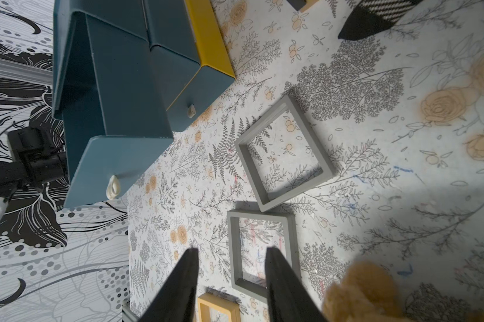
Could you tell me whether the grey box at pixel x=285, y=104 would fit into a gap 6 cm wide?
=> Nope.
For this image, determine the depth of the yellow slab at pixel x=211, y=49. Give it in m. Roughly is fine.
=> 0.32 m.
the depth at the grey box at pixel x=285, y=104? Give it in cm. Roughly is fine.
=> 26 cm.
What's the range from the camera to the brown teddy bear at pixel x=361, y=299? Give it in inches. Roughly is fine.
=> 6 in.
